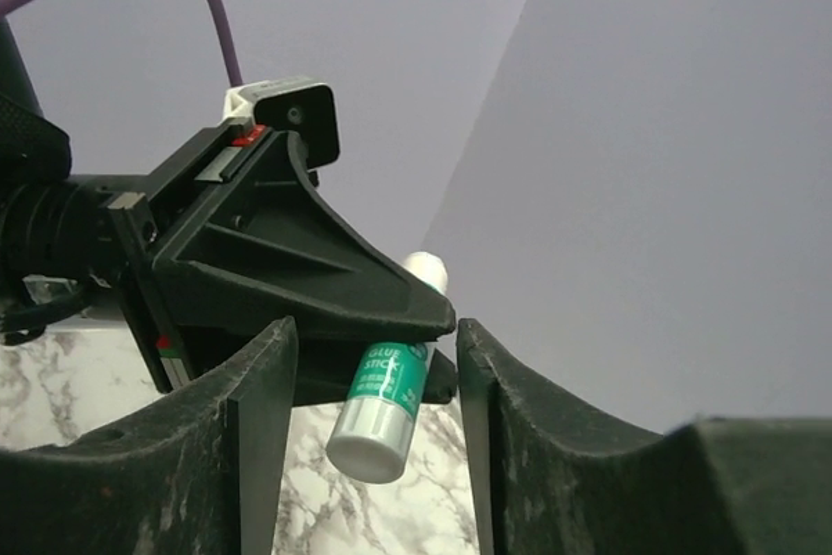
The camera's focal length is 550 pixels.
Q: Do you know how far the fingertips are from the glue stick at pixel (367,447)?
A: around 3cm
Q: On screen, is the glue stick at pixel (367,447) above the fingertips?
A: no
